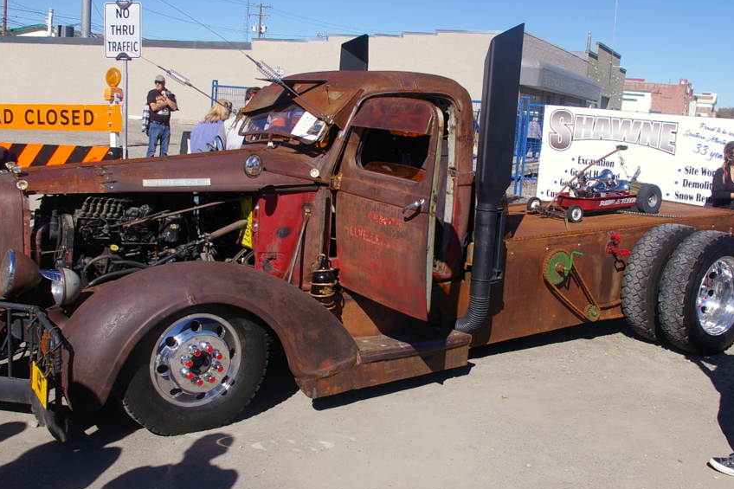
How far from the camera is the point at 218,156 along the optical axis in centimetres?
414

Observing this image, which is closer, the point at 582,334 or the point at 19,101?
the point at 582,334

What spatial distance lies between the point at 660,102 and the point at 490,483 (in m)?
64.4

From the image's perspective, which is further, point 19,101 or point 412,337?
point 19,101

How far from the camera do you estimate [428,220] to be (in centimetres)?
369

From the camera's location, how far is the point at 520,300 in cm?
481

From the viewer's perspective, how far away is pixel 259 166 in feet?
13.4

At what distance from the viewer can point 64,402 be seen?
144 inches

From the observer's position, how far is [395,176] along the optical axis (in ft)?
13.6

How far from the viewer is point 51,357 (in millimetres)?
3197

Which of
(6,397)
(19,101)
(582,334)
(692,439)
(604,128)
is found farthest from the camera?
(19,101)

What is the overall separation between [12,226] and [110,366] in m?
1.10

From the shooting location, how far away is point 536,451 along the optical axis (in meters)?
3.82

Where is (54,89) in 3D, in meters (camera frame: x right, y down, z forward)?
(-17.57, -8.70, 36.20)

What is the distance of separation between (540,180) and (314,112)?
731 cm

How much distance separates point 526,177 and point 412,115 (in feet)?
35.3

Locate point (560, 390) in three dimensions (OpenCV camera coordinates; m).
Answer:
(1.39, 1.06, 4.72)

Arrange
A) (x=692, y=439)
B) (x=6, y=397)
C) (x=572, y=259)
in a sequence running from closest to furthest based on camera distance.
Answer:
(x=6, y=397) < (x=692, y=439) < (x=572, y=259)

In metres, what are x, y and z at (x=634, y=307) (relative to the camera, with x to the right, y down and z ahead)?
(2.18, 0.52, 5.36)

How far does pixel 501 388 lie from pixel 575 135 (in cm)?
682

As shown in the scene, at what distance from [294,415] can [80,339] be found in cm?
141

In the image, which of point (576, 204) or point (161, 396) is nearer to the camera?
point (161, 396)

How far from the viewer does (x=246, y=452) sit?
362 cm
